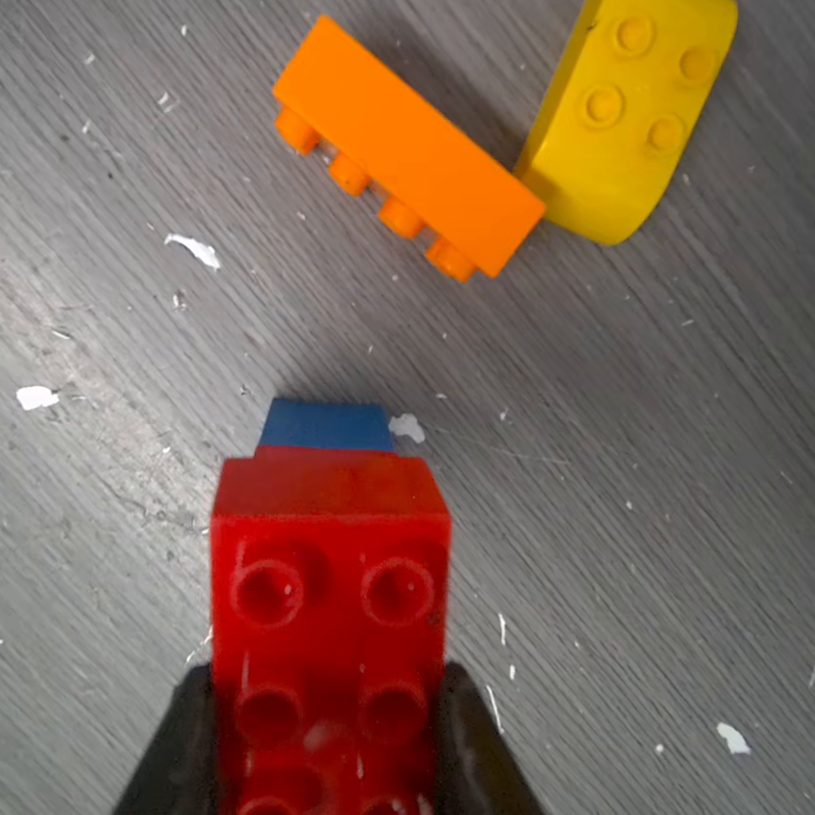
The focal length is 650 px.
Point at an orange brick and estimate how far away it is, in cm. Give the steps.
Pixel: (350, 105)
Edge pixels: (289, 64), (513, 254)
Size in the image = sqrt((513 - 289)**2 + (254 - 64)**2) = 294 px
Physical size ~ 6.2 cm
Distance from the camera = focal length * physical size / size in the image = 650 * 6.2 / 294 = 13.7 cm
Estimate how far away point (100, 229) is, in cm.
17.5
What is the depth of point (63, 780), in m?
0.199
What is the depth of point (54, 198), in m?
0.174
